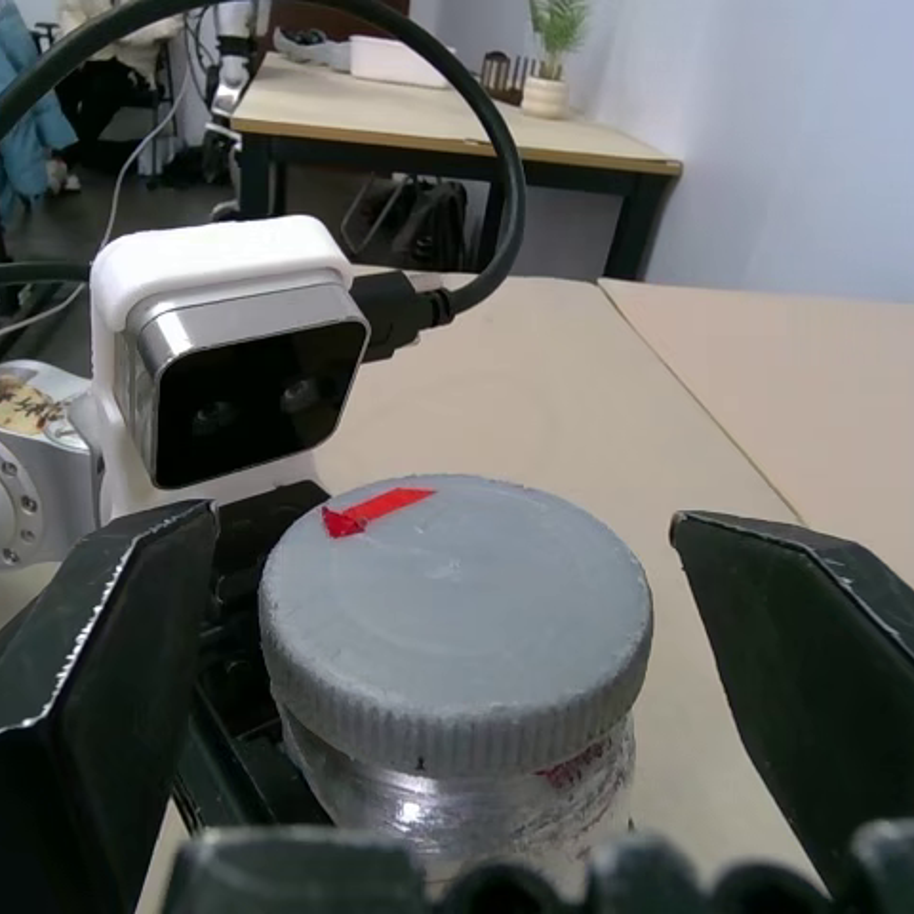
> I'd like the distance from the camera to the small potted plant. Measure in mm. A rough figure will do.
I'd estimate 1431 millimeters.
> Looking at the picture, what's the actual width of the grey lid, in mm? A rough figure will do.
Around 45 millimeters across.
